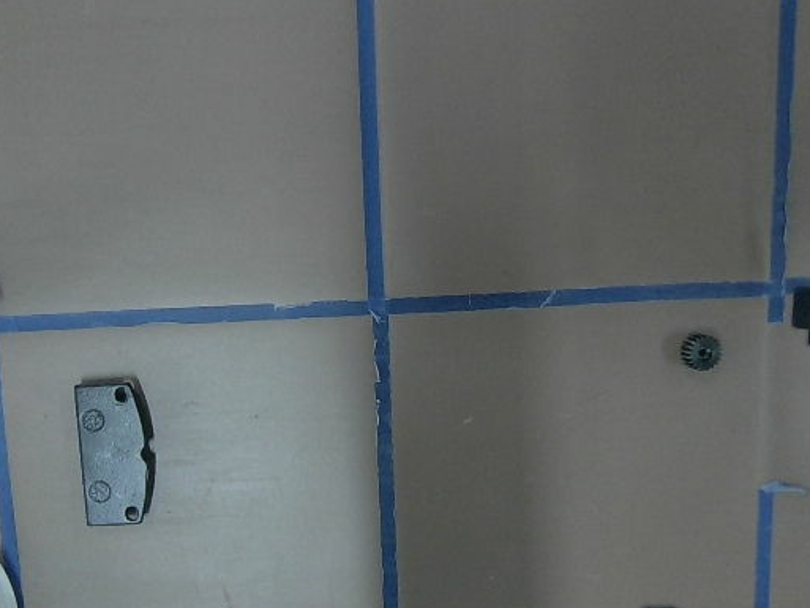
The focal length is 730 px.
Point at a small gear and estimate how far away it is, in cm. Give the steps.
Pixel: (700, 349)
Opposite edges: (681, 352), (720, 352)
Apparent size = 720 - 681 = 39 px
Real size: about 2.4 cm
Depth = focal length * real size / apparent size = 730 * 2.4 / 39 = 44.9 cm
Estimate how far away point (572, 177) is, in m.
0.435
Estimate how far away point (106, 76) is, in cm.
42.6
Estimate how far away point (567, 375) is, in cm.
45.3
